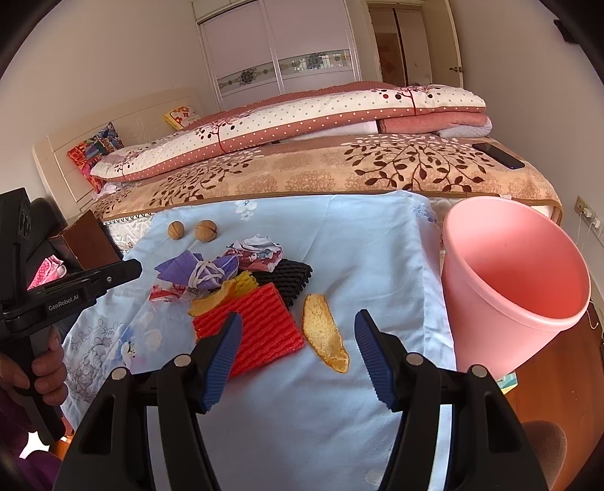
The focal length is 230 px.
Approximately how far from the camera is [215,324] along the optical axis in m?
0.183

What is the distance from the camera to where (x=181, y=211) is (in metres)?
0.441

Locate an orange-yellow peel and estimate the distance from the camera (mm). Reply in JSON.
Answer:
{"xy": [325, 332], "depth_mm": 186}

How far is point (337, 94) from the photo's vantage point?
1.846 feet

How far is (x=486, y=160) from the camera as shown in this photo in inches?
15.02

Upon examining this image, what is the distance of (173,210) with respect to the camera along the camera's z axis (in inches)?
17.94

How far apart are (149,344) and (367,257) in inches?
10.78

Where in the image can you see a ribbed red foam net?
(249, 329)

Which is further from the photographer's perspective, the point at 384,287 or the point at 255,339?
the point at 384,287

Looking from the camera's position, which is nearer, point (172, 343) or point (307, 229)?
point (172, 343)

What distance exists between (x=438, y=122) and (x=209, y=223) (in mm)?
649

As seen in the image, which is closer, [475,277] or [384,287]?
[475,277]

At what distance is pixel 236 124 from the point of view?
2.131 ft

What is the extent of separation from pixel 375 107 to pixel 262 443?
702 mm

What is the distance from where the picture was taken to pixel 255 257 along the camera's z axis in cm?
25.5

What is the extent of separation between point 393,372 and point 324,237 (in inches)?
9.53

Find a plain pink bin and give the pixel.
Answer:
(521, 287)

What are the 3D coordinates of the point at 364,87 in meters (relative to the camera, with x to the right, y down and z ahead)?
(0.405, -1.067, 1.147)

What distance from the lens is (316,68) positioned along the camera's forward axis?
189.4 cm

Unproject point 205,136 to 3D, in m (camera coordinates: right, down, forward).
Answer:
(-0.329, -0.419, 0.688)
